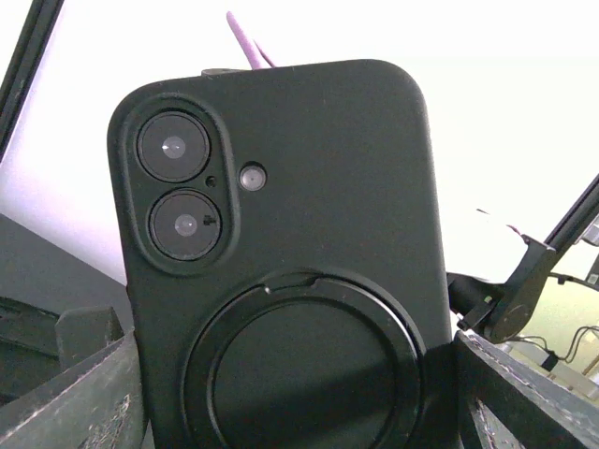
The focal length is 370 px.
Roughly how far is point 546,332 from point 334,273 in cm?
79.5

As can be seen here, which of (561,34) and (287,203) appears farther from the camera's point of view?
(561,34)

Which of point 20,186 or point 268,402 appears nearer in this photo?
point 268,402

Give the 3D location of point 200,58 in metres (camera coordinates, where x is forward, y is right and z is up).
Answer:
(0.656, -0.180, 0.303)

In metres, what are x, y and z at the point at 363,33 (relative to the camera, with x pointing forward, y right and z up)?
(0.633, 0.109, 0.336)

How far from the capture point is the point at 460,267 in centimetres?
33.5

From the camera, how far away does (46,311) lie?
1.766ft

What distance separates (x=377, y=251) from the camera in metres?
0.093

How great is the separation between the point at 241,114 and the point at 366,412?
0.267 ft

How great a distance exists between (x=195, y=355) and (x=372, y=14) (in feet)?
2.244

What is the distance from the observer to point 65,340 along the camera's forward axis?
5.03 inches

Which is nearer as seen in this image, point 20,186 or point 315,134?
point 315,134

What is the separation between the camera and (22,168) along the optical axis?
28.17 inches

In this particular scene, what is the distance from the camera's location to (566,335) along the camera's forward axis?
70.8cm

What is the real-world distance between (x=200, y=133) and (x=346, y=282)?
5.2 cm

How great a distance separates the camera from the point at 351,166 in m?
0.093

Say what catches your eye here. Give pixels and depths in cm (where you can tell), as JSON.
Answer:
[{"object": "circular ring stand", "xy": [299, 355]}, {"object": "dark matte silicone phone case", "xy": [328, 188], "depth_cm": 9.2}]

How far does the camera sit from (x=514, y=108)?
0.644m
